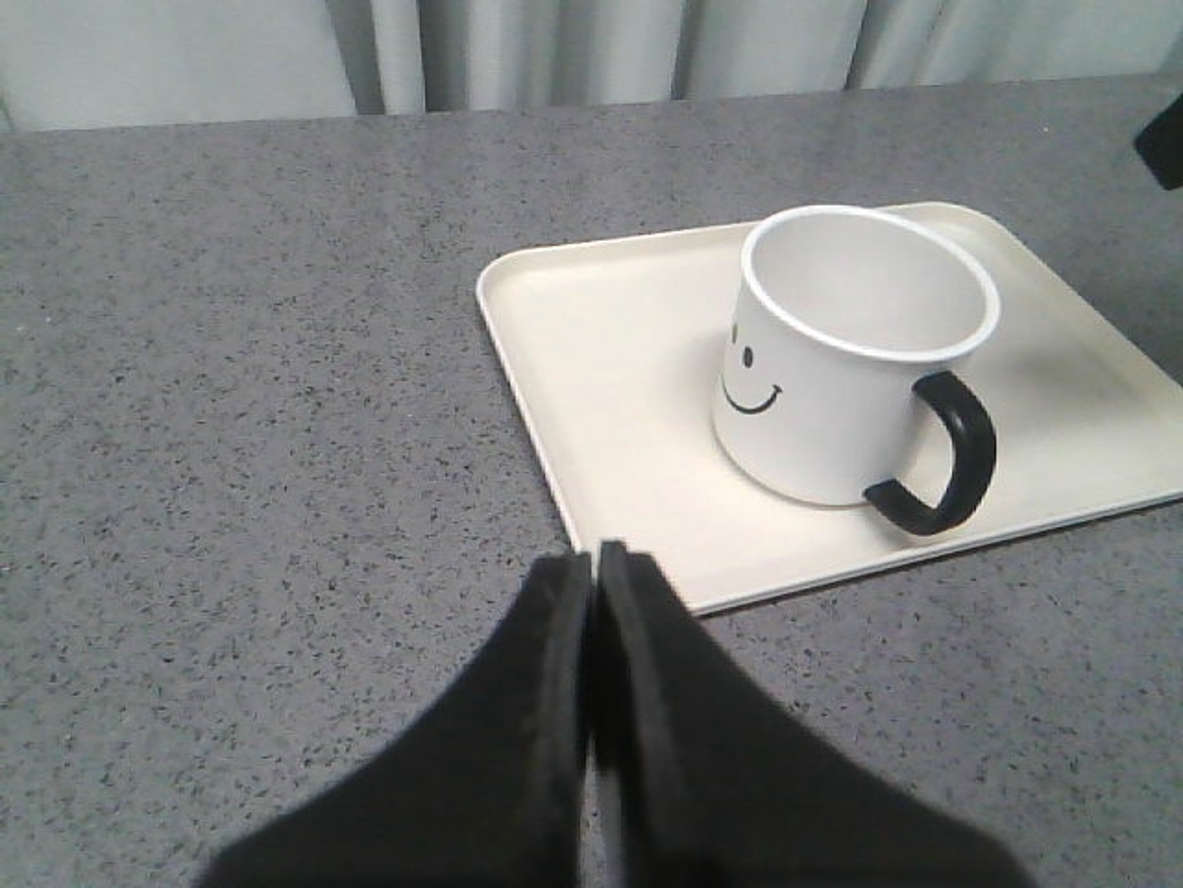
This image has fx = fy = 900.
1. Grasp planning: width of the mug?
0.086 meters.
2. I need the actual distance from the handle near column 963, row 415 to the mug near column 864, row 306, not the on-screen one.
0.090 meters.
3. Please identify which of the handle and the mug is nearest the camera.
The handle.
